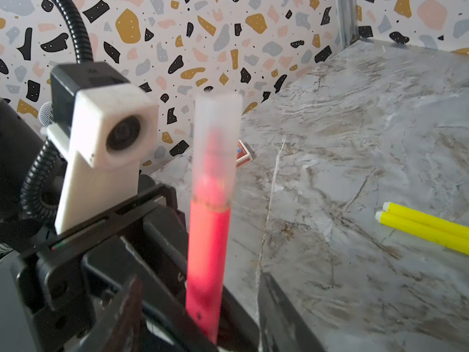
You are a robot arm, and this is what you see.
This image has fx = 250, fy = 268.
Split the photo with one vertical cut so the bright yellow pen at pixel (433,235) and the pink pen at pixel (211,258) land in different parts: is the pink pen at pixel (211,258) in the left or right part?
Left
Which word, left or right, makes 'the bright yellow pen at pixel (433,235) is not to the ___ of the gripper' true from the camera's view?
Left
In the OpenGL convention, where the camera looks down the negative z axis, which object has the more negative z value, the pink pen at pixel (211,258) or the bright yellow pen at pixel (433,235)?
The bright yellow pen
